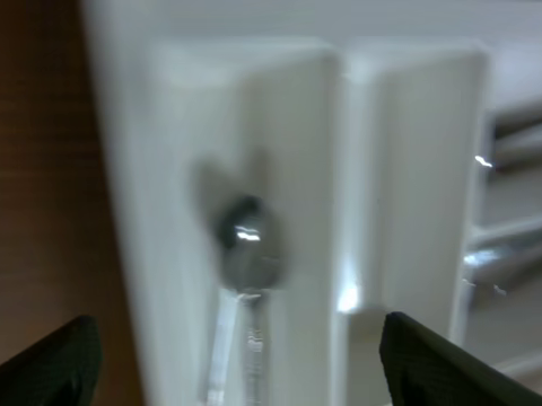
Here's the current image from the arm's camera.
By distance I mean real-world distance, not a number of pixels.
[INFO] distance between point 80,76 and point 73,236: 76 mm
[INFO] point 479,352 z-depth: 257 mm
[INFO] lens-to-point 22,372 distance: 61 mm
[INFO] est. distance point 422,169 to point 53,132: 190 mm
